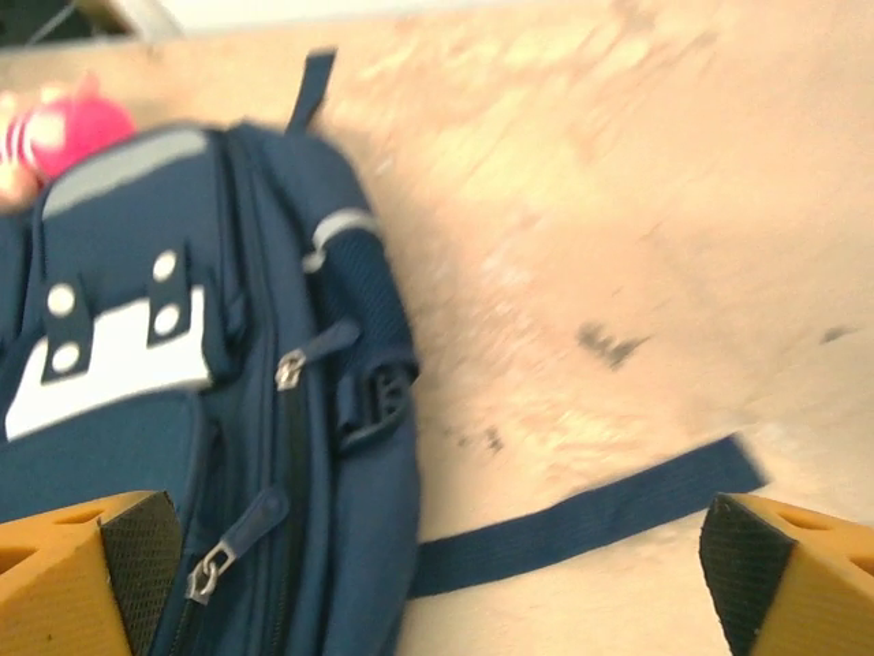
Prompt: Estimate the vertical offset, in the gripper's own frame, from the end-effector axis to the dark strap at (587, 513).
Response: down by 10.7 centimetres

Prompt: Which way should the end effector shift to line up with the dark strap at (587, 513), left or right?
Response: right

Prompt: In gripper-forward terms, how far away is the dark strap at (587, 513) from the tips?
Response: 10.9 centimetres

